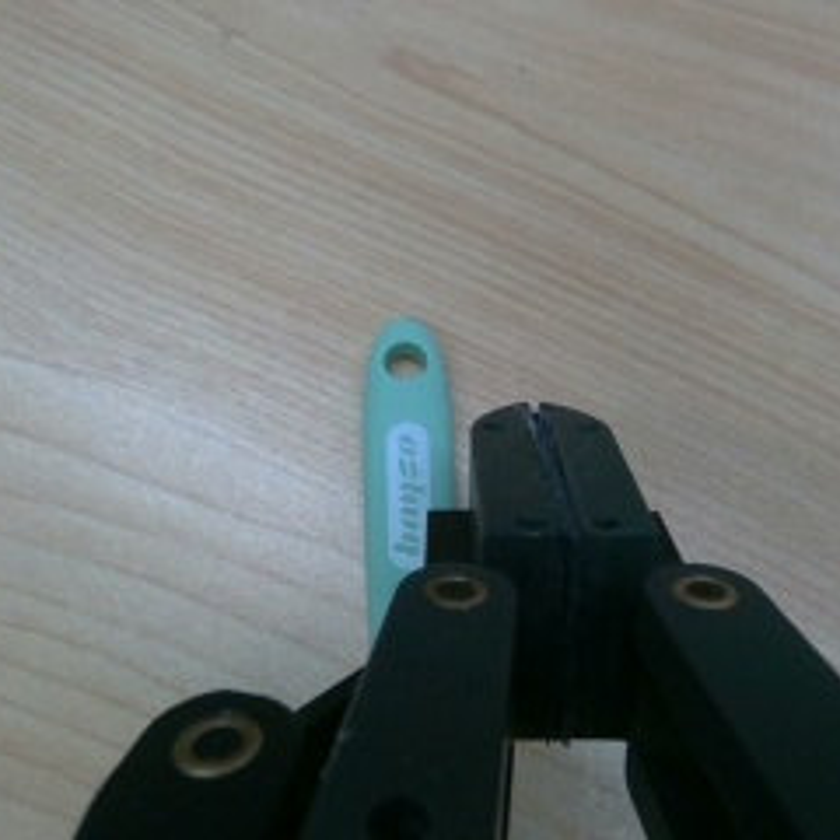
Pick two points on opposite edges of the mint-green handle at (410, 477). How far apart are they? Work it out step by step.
True size ≈ 1.5 cm
Edges: (365, 477), (453, 477)
Apparent size = 453 − 365 = 88 px
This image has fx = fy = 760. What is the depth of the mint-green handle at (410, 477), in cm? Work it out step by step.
Depth = focal length × true size / apparent size = 760 × 1.5 / 88 = 13.0 cm
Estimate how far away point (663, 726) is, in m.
0.071
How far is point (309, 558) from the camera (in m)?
0.126
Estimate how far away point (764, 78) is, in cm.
16.7
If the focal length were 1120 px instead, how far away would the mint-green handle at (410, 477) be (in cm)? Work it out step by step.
Depth = focal length × true size / apparent size = 1120 × 1.5 / 88 = 19.1 cm
